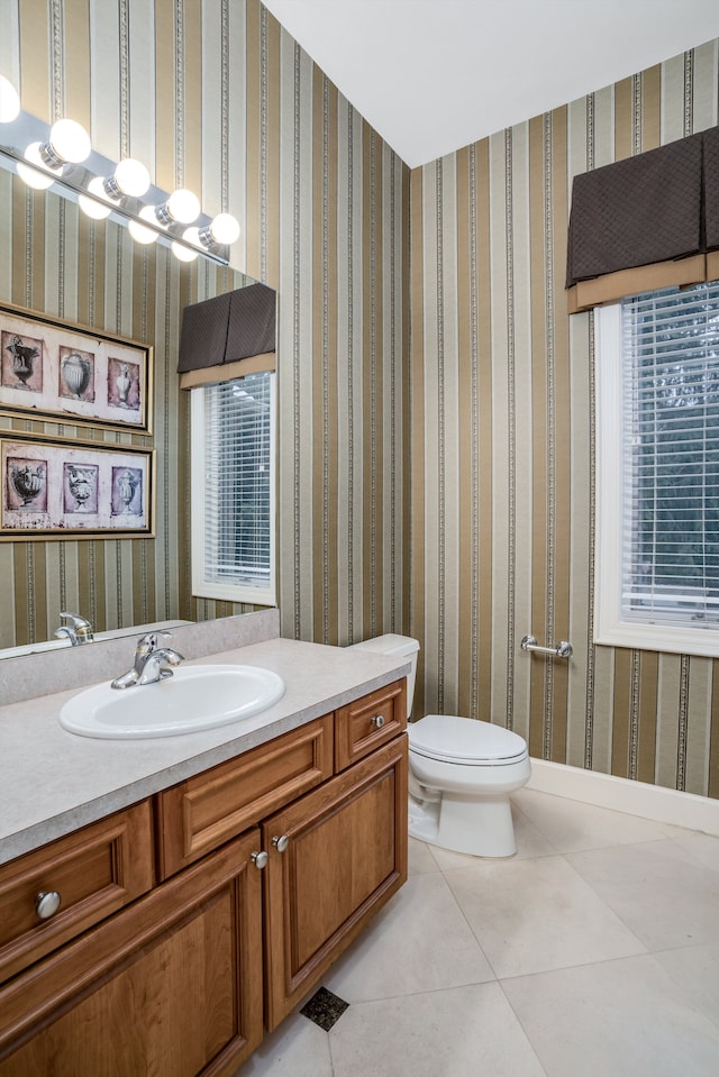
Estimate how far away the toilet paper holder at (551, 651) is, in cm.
228.1
